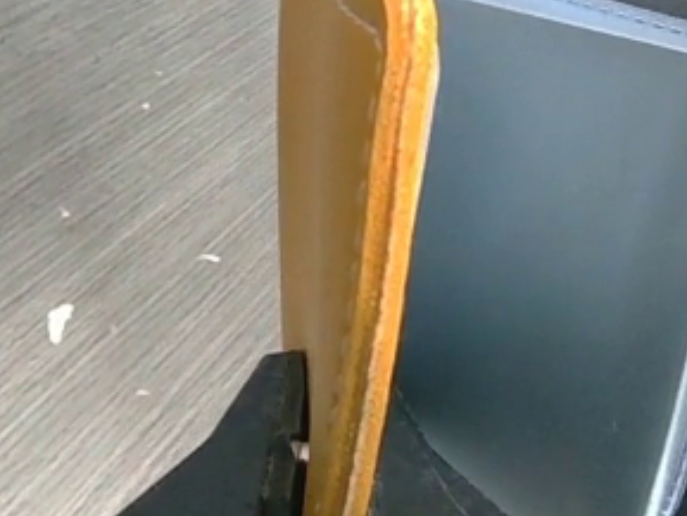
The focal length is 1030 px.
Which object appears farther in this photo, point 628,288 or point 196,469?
point 628,288

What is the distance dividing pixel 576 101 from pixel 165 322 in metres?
0.190

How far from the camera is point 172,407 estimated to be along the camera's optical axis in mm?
294

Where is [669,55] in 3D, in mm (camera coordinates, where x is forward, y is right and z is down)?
(118, 37, -23)

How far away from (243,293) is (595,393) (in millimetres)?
204

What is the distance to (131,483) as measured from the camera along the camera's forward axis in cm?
27.7

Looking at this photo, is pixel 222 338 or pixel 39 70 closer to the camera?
pixel 39 70

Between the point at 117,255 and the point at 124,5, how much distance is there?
69 millimetres

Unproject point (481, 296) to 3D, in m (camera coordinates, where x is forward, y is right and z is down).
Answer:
(0.135, 0.018, 0.005)

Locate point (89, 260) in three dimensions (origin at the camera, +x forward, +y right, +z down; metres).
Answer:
(0.266, -0.066, 0.001)

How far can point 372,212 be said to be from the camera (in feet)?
0.283

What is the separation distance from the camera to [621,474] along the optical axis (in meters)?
0.132

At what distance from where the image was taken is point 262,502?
0.090 metres

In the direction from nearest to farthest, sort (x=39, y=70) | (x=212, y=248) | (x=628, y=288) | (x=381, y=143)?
(x=381, y=143)
(x=628, y=288)
(x=39, y=70)
(x=212, y=248)

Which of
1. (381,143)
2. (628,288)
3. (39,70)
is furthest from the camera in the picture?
(39,70)

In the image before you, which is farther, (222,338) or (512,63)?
(222,338)

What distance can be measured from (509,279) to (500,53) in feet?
0.094

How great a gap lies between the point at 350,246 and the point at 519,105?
4.5 cm

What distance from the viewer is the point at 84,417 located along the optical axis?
26.2 centimetres

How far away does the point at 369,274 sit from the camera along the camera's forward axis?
8.7cm

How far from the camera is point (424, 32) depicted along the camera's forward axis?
0.274 feet

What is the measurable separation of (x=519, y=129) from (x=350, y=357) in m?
0.051

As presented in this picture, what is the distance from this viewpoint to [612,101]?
12.2 centimetres
